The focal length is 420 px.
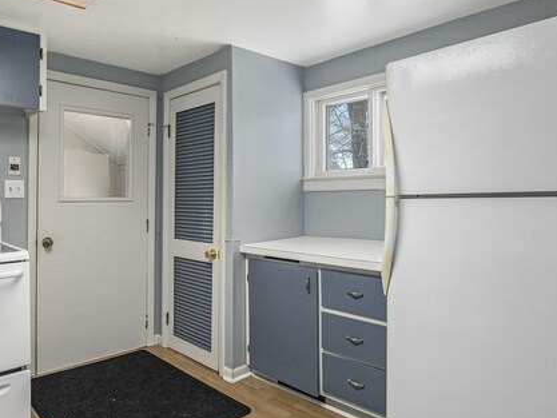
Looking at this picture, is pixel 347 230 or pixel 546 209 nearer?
pixel 546 209

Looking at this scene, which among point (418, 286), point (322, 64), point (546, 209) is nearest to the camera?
point (546, 209)

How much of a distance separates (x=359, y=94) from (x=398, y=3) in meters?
0.84

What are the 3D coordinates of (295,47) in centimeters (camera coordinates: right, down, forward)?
(11, -112, 290)

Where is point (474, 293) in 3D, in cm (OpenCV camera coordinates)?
(73, 32, 167)

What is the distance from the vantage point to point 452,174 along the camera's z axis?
67.8 inches

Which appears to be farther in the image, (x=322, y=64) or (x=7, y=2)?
(x=322, y=64)

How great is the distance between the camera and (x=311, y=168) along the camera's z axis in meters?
3.28

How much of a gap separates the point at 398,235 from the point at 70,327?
239 centimetres

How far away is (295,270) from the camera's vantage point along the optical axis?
8.35 feet

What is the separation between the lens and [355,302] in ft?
7.52

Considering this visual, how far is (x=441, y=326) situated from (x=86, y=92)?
274 cm

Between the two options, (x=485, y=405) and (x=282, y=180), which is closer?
(x=485, y=405)

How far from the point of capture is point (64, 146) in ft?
9.39

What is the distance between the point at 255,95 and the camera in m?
2.94

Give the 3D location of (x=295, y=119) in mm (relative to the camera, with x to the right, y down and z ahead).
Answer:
(124, -696, 3267)

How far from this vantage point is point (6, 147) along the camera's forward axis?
2546mm

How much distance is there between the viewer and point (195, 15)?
2331mm

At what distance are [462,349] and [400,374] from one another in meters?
0.30

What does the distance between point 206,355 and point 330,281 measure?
1.20m

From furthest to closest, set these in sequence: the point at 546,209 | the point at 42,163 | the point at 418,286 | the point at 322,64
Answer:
the point at 322,64
the point at 42,163
the point at 418,286
the point at 546,209

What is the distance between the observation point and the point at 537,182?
1.54 meters

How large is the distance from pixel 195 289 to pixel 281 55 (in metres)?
1.83
